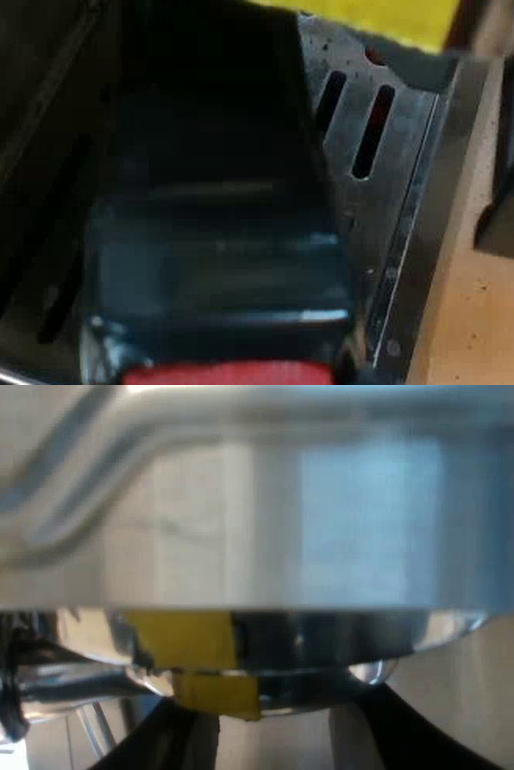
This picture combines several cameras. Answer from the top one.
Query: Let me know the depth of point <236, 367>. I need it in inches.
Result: 3.5 inches
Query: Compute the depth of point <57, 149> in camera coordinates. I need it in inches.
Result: 10.8 inches
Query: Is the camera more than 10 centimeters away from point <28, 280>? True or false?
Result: True
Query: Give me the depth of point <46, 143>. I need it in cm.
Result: 27.6 centimeters
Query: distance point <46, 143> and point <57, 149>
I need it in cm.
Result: 0.4 centimeters
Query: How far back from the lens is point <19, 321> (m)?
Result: 0.244 meters
